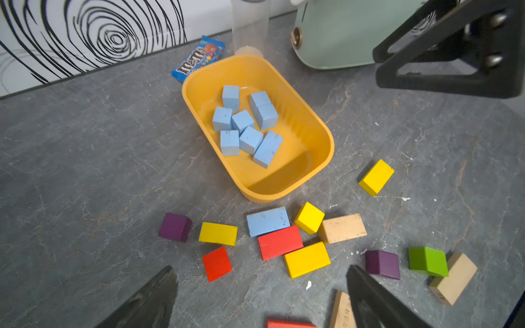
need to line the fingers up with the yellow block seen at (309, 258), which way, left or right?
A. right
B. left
A
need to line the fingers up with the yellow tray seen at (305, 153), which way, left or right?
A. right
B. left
A
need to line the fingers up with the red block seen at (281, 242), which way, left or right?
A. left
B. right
B
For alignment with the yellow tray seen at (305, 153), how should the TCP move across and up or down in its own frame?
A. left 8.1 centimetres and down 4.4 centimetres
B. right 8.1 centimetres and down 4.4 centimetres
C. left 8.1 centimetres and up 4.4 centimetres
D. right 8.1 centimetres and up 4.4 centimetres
B
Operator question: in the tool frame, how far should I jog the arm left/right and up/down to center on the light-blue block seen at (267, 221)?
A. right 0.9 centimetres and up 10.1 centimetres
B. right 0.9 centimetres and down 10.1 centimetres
B
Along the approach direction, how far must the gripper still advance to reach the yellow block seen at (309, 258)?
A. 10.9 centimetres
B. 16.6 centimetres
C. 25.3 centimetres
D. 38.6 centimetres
A
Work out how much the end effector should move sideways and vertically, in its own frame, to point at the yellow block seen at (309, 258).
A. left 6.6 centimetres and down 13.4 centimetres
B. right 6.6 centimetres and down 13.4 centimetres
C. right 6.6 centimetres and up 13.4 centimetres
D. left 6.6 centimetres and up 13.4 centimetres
B
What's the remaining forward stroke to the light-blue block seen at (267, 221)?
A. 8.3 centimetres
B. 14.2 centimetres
B
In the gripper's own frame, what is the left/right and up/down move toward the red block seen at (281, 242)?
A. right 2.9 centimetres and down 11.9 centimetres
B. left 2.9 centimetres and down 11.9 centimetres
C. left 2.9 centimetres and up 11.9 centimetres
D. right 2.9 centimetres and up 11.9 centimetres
A
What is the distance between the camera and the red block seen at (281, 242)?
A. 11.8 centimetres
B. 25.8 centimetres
B
